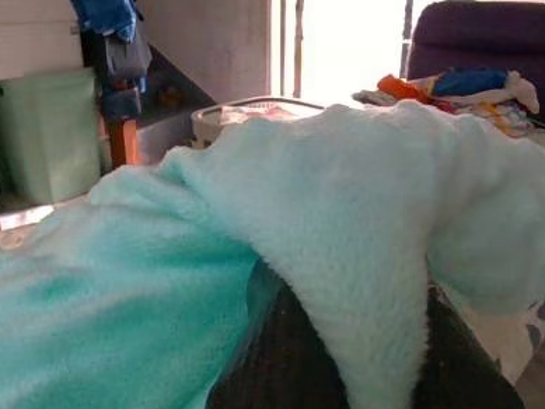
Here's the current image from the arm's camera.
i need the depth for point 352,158 The z-distance from the camera to point 352,158 is 0.088 m.
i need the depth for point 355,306 The z-distance from the camera to point 355,306 is 0.063 m.
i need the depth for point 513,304 The z-distance from the camera to point 513,304 is 0.132 m.
